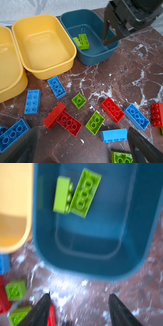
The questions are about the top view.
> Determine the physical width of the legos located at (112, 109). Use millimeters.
Around 37 mm across.
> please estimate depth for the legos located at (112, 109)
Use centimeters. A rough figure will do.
Maybe 27 cm.
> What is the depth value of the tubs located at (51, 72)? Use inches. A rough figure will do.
The tubs located at (51, 72) sits about 11 in away.
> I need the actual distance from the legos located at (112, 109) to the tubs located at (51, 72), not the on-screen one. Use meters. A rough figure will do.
About 0.21 m, straight-line.
